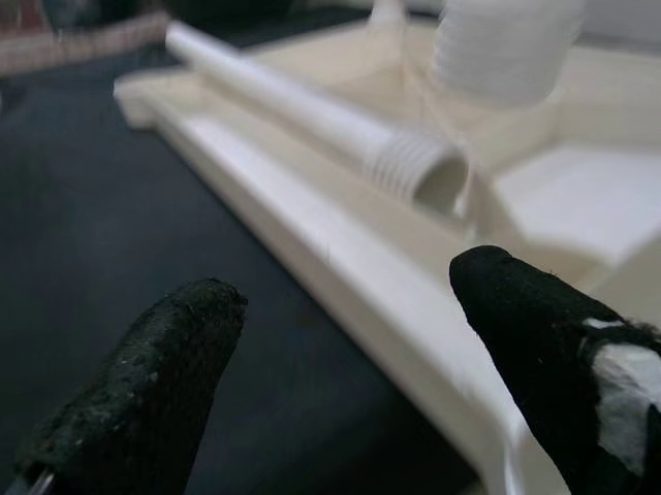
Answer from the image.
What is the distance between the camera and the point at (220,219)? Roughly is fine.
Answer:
Around 0.28 meters.
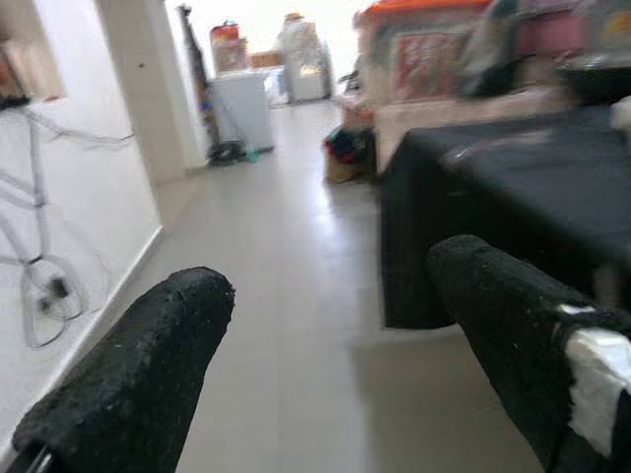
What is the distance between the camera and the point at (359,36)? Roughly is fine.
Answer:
Around 1.21 meters.
